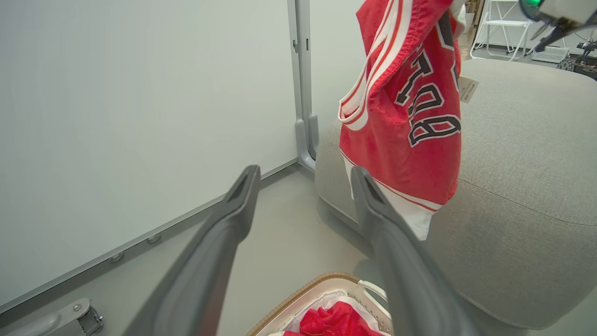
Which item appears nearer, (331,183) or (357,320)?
(357,320)

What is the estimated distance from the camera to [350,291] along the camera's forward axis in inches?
18.16

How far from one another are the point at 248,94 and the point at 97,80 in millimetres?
362

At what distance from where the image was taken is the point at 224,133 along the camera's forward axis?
27.50 inches

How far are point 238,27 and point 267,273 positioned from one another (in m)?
0.667

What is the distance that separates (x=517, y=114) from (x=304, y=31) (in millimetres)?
611

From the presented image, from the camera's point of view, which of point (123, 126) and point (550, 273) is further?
point (123, 126)

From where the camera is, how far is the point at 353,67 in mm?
913

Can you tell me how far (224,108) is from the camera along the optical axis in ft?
2.177

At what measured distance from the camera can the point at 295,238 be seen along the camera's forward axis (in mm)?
714

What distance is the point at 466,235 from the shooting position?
382 mm

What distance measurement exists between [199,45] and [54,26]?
0.273m

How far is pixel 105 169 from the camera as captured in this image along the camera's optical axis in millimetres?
543

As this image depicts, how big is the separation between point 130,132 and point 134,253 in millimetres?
397

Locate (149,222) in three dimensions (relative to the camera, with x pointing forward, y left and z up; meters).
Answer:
(0.671, 0.450, -0.137)

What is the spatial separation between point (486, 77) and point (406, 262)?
3.016ft

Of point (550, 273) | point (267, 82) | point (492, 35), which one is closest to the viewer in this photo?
point (550, 273)

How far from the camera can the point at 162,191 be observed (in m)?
0.655

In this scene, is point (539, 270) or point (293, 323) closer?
point (539, 270)

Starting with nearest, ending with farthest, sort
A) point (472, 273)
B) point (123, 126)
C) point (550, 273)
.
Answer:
point (550, 273) → point (472, 273) → point (123, 126)

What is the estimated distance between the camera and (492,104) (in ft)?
1.731

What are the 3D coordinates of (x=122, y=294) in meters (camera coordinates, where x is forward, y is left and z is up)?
(0.591, 0.480, -0.320)

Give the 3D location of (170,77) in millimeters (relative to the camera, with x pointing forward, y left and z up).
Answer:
(546, 317, 244)
